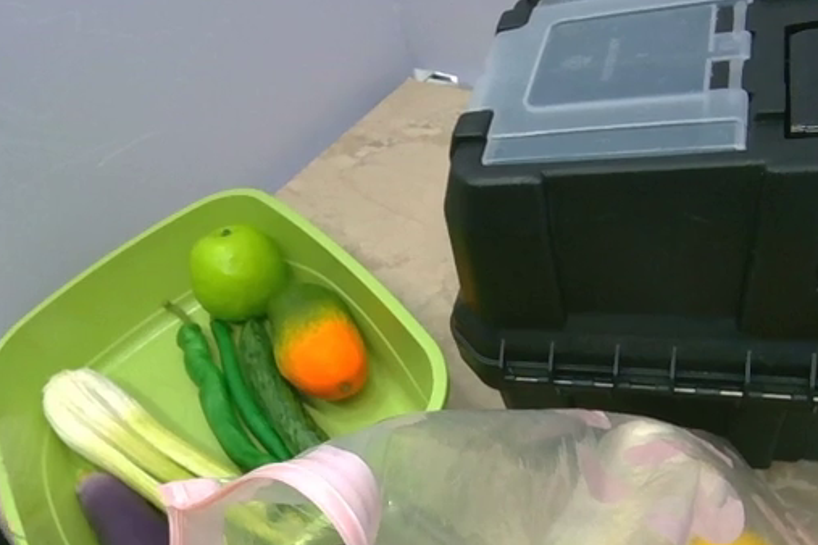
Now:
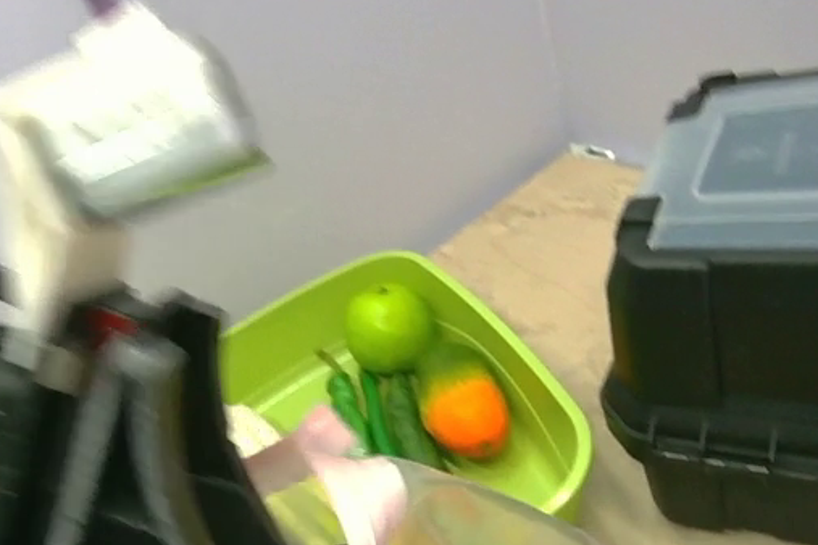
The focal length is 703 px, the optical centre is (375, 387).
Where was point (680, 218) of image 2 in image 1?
[512, 132]
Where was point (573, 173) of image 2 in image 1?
[418, 99]
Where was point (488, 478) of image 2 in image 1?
[349, 418]
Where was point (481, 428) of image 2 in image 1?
[339, 368]
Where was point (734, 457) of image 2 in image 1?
[581, 375]
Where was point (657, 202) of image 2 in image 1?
[489, 116]
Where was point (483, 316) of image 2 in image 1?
[331, 252]
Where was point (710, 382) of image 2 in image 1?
[553, 302]
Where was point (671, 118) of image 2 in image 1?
[501, 29]
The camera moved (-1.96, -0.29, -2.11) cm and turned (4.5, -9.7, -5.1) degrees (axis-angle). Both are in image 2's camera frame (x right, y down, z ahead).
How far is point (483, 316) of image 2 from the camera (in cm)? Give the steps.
Match in image 1: (331, 252)
Lens distortion: small
With the camera's turn undone = (331, 252) rotated by (-4.5, 9.7, 5.1) degrees = (460, 310)
Parallax in x = 460 - 483 = -23 px
Pixels from centre = 460 - 375 = 85 px
Depth = (focal length * move right - pixels from centre * move ahead) / parallax = (703 * (-1.96) - 85 * (-2.11)) / (-23) = (-1377.88 - (-179.35)) / (-23) = -1198.53 / (-23) = 52.1 cm
